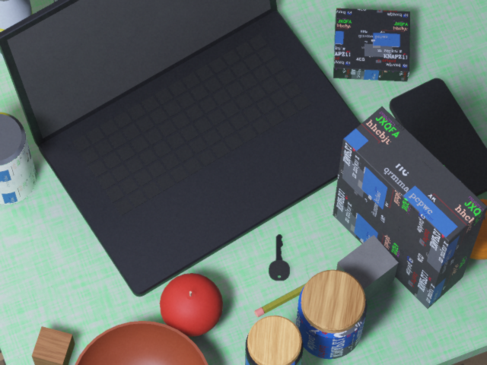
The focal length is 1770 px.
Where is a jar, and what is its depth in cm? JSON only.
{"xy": [331, 314], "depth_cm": 190.0}
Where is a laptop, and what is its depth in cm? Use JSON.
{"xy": [175, 122], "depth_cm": 208.7}
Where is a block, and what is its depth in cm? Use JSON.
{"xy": [52, 347], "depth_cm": 195.5}
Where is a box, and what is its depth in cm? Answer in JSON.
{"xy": [407, 205], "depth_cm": 183.7}
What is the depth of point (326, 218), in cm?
205.4
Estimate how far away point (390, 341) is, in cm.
199.7
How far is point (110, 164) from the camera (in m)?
2.065
